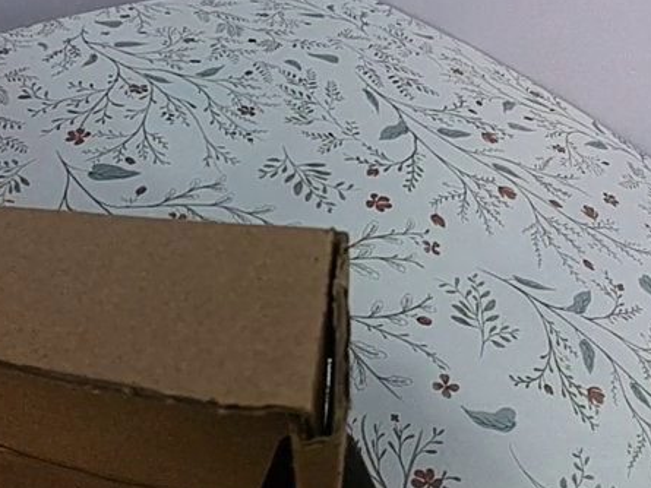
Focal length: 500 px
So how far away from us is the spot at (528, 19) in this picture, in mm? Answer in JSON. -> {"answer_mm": 493}
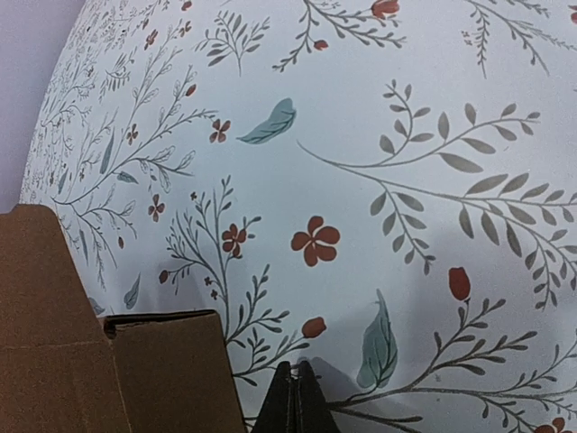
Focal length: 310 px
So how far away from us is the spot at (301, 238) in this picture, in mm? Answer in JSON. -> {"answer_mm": 105}
